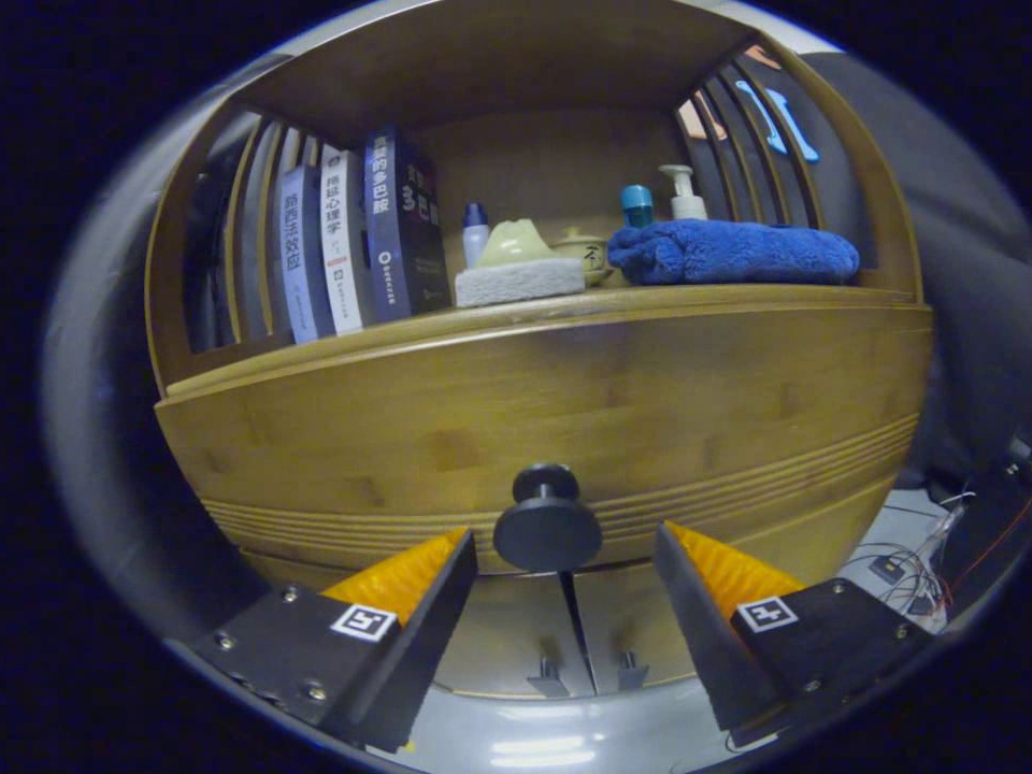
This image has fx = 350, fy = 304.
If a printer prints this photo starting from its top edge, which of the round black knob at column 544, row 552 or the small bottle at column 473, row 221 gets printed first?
the small bottle
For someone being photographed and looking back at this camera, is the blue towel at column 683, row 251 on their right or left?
left
